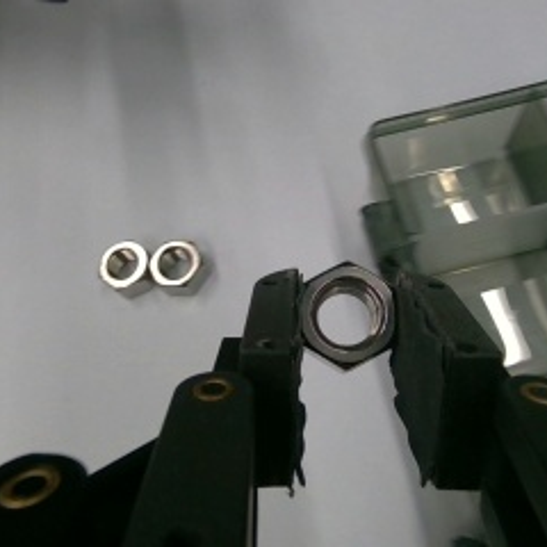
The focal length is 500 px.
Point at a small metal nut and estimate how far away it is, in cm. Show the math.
Position in the image: (126, 274)
Edges: (120, 242), (129, 296)
Span in the image = √((129 − 120)² + (296 − 242)²) = 55 px
Real span ≈ 2.3 cm
Depth = focal length × real span / span in the image = 500 × 2.3 / 55 = 20.9 cm
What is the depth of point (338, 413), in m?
0.188
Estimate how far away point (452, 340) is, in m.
0.073
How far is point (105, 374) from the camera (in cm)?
20.4
